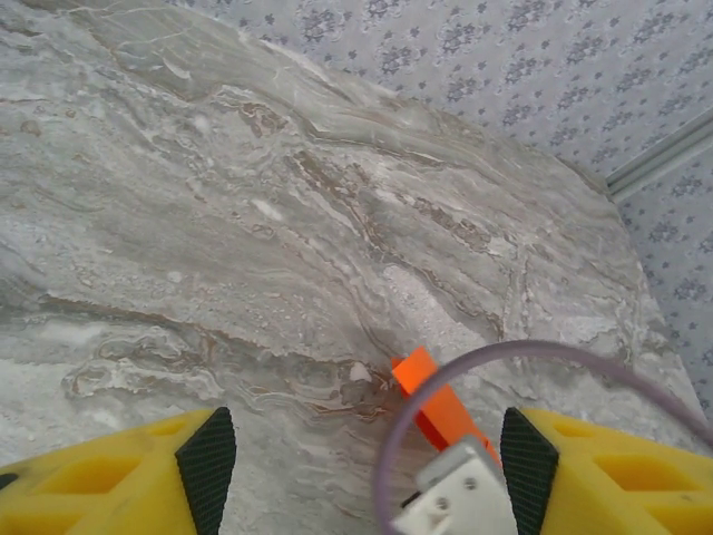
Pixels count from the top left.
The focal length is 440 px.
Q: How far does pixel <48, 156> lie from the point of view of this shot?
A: The z-distance from the camera to pixel <48, 156> is 349 millimeters.
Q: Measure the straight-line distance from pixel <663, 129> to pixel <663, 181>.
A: As the crow flies, pixel <663, 129> to pixel <663, 181> is 99 millimeters.
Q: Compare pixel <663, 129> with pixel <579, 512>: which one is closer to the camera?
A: Of pixel <579, 512> and pixel <663, 129>, the one nearer the lens is pixel <579, 512>.
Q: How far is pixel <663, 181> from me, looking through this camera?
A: Pixel <663, 181> has a depth from the camera of 810 millimeters.
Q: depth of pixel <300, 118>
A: Pixel <300, 118> appears at a camera distance of 509 millimeters.
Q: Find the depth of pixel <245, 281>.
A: Pixel <245, 281> sits 385 millimeters from the camera.
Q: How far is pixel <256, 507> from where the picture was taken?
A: Seen from the camera, pixel <256, 507> lies at a depth of 310 millimeters.
